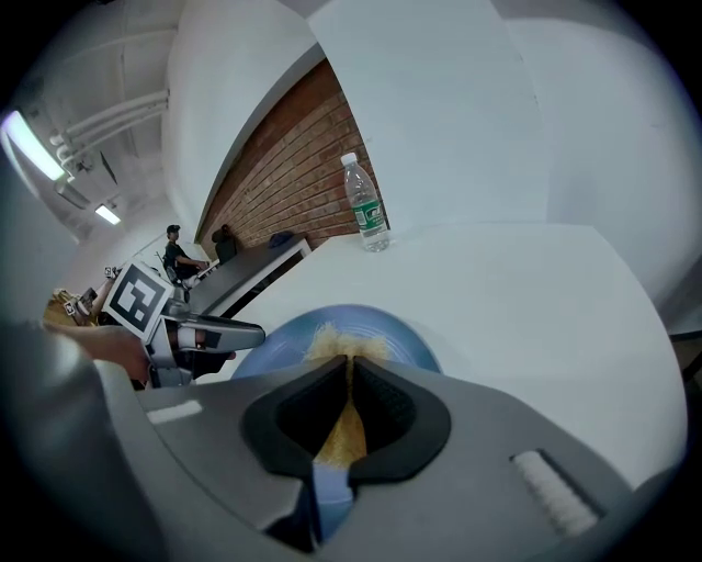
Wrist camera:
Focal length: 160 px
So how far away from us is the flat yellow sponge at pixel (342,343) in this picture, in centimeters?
12.4 cm

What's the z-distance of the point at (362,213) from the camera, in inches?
13.7 in

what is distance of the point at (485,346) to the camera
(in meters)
0.135 m

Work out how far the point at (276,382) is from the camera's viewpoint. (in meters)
0.062 m

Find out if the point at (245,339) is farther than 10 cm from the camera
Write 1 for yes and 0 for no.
1

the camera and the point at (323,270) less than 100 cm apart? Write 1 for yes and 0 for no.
1

